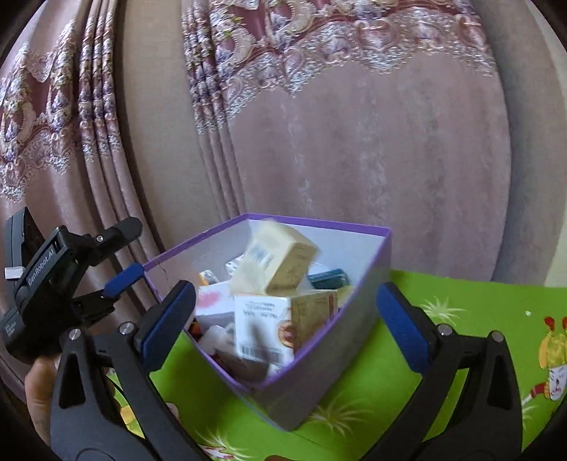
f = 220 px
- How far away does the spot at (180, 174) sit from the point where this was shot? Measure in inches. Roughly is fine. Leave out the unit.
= 31
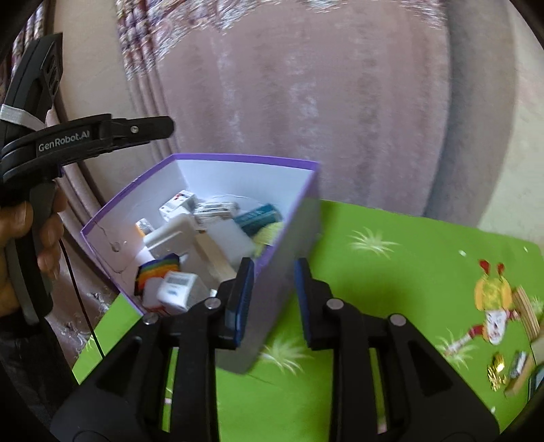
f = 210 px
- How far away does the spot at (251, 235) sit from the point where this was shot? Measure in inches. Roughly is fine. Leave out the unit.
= 12
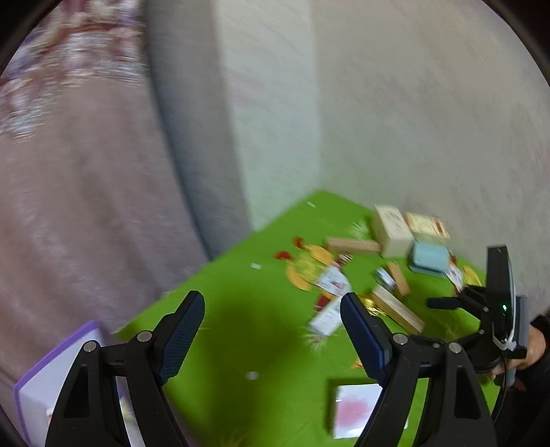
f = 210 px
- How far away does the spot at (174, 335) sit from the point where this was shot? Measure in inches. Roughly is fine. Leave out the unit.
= 3
